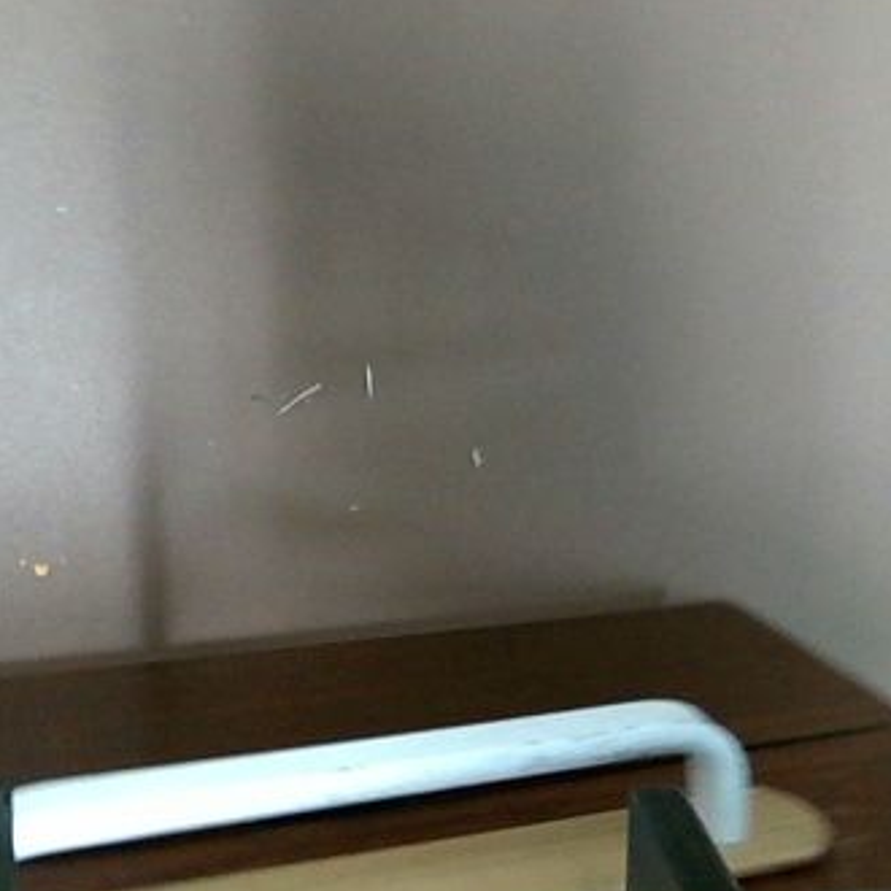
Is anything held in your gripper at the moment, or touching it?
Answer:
It's unclear from this view
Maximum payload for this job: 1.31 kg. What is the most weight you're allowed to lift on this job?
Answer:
1.31 kg
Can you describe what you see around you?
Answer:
A dark brown wooden surface sits against a dull grey wall marked with a few pale scratches and specks. In front is a white bar that bends downward at its right end, above a light wood-coloured piece with a rounded end. Dark parts, probably your gripper's fingers, show at the bottom and left edges.
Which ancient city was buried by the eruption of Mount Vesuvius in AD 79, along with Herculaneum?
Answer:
Pompeii
In which direction and by how much should the end effector translate sideways to align with the white handle at (382, 768)?
Answer:
9 millimeters right.
Give the along-axis distance from the fingertip plane to the white handle at (382, 768).
Answer:
59 millimeters.
